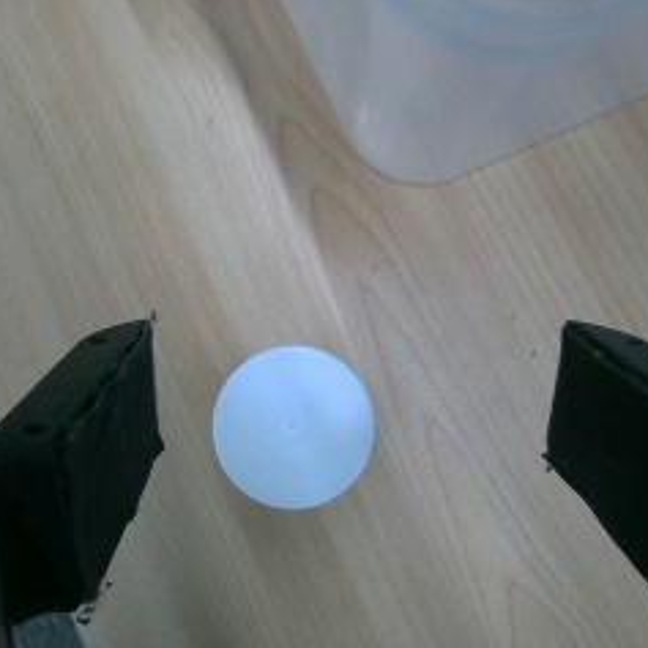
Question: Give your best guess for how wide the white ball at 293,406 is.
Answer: I'd estimate 3.9 cm.

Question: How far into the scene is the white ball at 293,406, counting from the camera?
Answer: I'd say 14.8 cm.

